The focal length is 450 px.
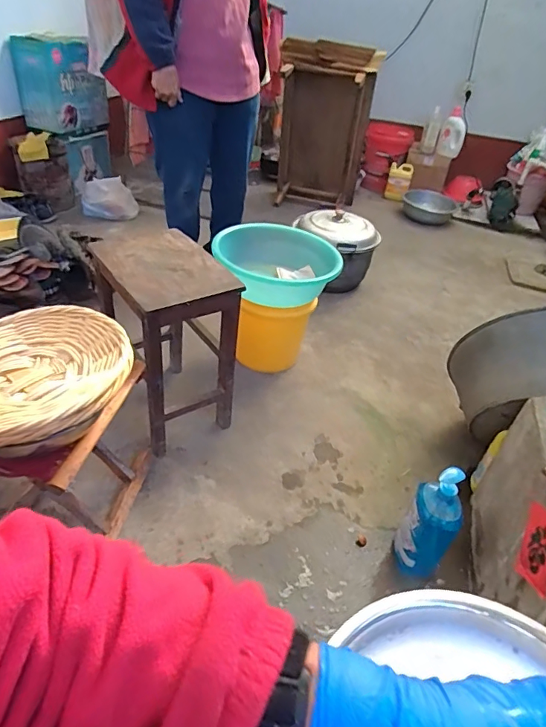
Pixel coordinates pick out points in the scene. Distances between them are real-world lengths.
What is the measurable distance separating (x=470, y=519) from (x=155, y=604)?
101.6 centimetres

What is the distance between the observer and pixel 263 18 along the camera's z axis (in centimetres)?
135.4

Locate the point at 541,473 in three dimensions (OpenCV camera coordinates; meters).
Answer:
(0.461, 0.188, 0.778)

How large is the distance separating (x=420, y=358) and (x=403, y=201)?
1435 mm

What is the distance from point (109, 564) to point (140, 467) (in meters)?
0.829

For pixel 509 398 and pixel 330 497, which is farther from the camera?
pixel 330 497

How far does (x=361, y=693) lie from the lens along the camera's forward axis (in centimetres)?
25.3

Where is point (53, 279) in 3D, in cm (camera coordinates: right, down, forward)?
(-73.4, -27.9, 151.6)

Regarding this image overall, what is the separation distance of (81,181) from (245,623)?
253.7cm

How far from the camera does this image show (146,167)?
2.499m

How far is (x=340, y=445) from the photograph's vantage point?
123.5 centimetres

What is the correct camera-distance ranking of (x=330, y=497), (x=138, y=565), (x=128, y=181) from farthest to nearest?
1. (x=128, y=181)
2. (x=330, y=497)
3. (x=138, y=565)

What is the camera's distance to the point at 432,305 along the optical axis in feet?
6.327

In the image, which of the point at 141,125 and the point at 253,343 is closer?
the point at 253,343

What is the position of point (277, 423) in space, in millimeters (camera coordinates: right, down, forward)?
(11, 167, 1268)

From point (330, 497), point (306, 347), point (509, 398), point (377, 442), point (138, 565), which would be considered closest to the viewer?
point (138, 565)

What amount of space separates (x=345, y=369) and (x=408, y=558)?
2.176 feet

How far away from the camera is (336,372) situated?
147.1 cm

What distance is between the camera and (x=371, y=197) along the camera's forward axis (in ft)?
9.012

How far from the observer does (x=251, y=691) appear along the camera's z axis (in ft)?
0.808

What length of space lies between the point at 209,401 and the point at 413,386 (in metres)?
0.715

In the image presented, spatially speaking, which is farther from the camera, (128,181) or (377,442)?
(128,181)

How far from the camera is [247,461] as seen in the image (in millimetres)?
1156
